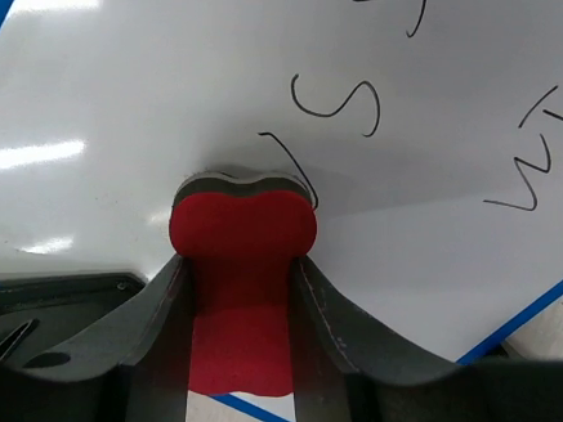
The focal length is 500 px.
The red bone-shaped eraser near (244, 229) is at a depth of 5.2 inches.
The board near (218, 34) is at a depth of 5.6 inches.
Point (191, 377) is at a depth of 5.7 inches.
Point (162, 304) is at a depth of 3.9 inches.
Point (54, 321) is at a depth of 6.7 inches.
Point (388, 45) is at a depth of 5.8 inches.
